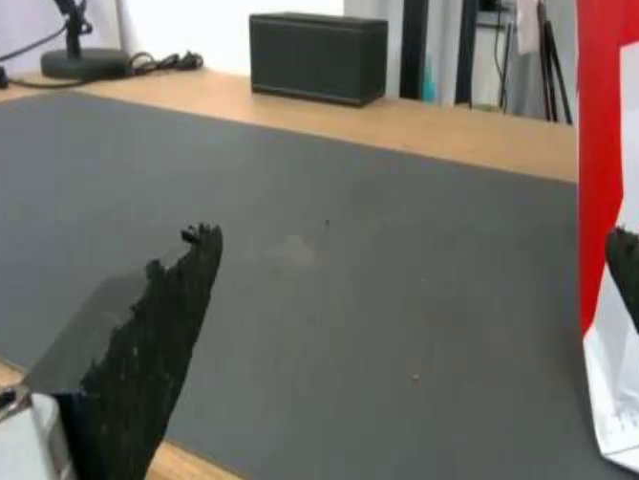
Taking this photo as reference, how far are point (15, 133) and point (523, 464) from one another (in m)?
0.65

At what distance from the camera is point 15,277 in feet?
1.20

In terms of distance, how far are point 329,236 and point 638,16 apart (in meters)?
0.27

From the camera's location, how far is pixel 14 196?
0.47 m

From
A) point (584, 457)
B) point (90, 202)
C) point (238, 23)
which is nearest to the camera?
point (584, 457)

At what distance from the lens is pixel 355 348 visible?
0.29 meters

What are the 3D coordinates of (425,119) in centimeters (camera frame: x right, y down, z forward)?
(16.6, -14.0, 71.0)

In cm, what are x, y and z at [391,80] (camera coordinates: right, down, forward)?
(16.6, -27.2, 105.9)

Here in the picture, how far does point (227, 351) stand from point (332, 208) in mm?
185

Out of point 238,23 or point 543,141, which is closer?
point 543,141

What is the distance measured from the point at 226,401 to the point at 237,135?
0.41 meters

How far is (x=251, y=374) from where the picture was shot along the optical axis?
27.6 centimetres

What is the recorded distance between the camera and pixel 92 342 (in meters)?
0.09

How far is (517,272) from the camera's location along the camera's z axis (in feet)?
1.15

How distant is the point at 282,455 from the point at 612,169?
0.596 feet

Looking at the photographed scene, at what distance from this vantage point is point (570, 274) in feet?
1.14

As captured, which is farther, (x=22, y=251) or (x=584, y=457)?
(x=22, y=251)

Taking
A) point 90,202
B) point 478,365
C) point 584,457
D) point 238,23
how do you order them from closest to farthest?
point 584,457
point 478,365
point 90,202
point 238,23

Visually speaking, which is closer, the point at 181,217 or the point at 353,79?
the point at 181,217

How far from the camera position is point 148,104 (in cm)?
74.5

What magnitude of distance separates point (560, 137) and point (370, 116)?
0.937ft

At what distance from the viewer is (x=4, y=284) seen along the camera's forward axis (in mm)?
360

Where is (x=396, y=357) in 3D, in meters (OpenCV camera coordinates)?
(0.048, 0.054, 0.281)
